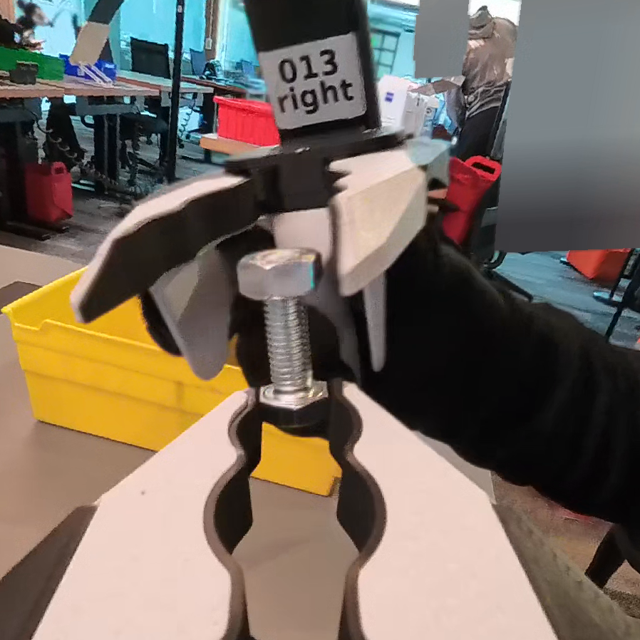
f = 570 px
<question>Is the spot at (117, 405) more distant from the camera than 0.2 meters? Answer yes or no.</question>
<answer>Yes</answer>
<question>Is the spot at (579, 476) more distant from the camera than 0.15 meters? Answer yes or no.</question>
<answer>Yes</answer>
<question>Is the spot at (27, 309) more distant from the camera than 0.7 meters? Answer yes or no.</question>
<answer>No</answer>
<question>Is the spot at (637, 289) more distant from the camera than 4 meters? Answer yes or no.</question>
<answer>No</answer>
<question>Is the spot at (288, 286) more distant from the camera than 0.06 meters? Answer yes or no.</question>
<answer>Yes</answer>
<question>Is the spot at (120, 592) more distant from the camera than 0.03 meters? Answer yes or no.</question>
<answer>Yes</answer>
